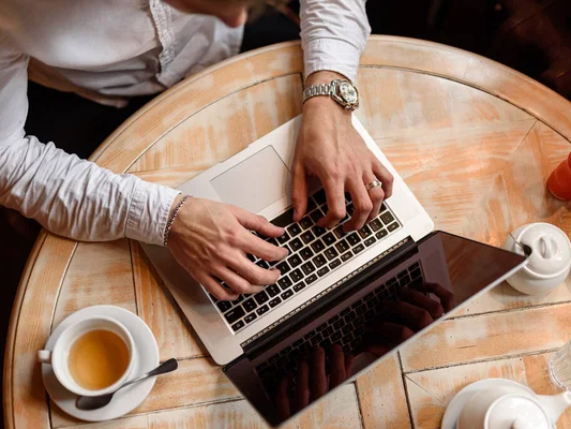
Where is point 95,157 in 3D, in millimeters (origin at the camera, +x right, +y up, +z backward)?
(-333, 101, -1011)

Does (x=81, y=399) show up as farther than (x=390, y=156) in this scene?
No

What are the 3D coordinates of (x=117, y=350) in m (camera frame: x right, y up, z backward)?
(-0.26, -0.21, -0.88)

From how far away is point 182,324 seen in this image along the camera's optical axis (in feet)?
3.08

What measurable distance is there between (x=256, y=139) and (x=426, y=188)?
0.32 metres

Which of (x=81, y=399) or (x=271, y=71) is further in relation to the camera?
(x=271, y=71)

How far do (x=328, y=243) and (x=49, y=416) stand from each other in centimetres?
51

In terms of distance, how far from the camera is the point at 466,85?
1084mm

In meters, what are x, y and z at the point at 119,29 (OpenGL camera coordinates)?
(-0.26, 0.29, -0.89)

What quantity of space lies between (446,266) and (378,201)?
15cm

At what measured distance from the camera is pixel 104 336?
0.87m

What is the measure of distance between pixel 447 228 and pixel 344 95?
30 centimetres

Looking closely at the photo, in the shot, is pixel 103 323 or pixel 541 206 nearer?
pixel 103 323

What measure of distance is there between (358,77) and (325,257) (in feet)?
1.20

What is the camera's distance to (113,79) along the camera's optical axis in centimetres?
114

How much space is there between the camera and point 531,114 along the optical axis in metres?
1.08

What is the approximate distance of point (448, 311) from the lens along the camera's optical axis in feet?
2.66

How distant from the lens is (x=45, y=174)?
93cm

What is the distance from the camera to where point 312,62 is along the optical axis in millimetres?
1046

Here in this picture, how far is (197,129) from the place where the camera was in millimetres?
1037

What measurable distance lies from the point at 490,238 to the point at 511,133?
0.69 feet
